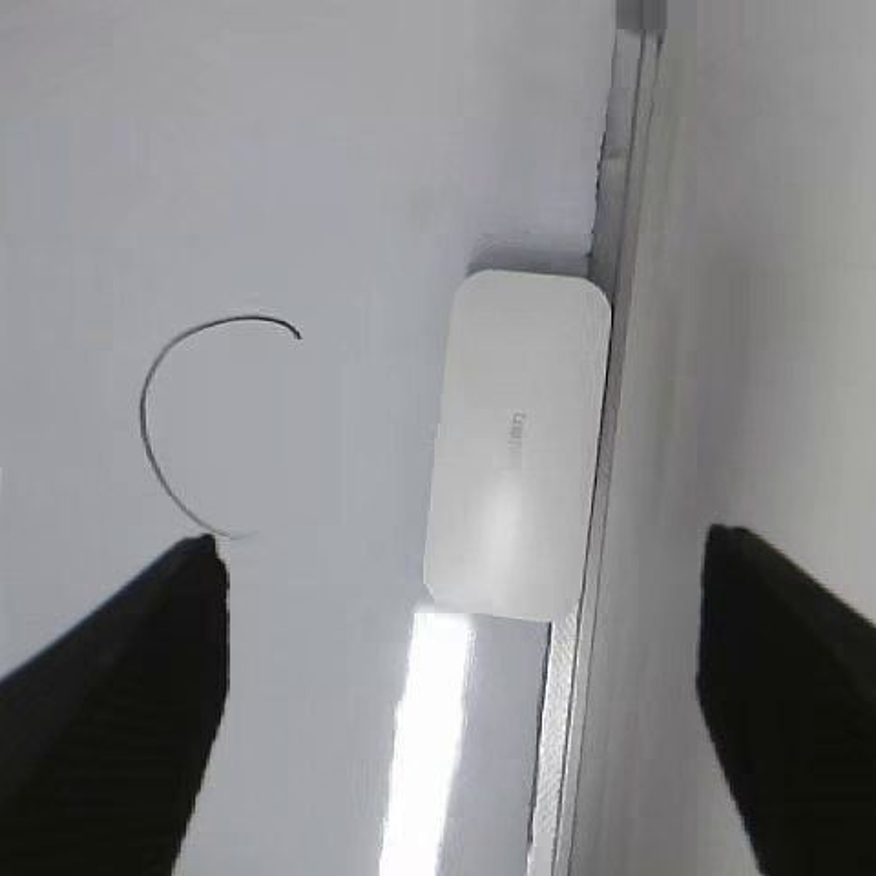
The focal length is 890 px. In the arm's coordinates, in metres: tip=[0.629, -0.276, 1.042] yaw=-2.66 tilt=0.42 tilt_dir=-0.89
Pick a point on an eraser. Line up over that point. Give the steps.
Eraser: at (513, 440)
Spot straight below the gripper: (500, 457)
Error right in the image ≈ 0.005 m
Error up in the image ≈ 0.007 m
Image right, in the arm's axes = (cos(yaw), sin(yaw)) = (cos(-2.66), sin(-2.66)) = (-0.886, -0.463)
Image up, in the arm's axes = (-sin(yaw), cos(yaw)) = (0.463, -0.886)
Move = error right · image right + error up · image up = 0.005 · (-0.886, -0.463) + 0.007 · (0.463, -0.886) = (-0.001, -0.009) m
Target = tip + move = (0.629, -0.276) + (-0.001, -0.009) = (0.628, -0.285) m
Distance to move = √((-0.001)² + (-0.009)²) = 0.009 m
Lined up to begin with (within 0.02 m)? 0.009 < 0.02, so yes
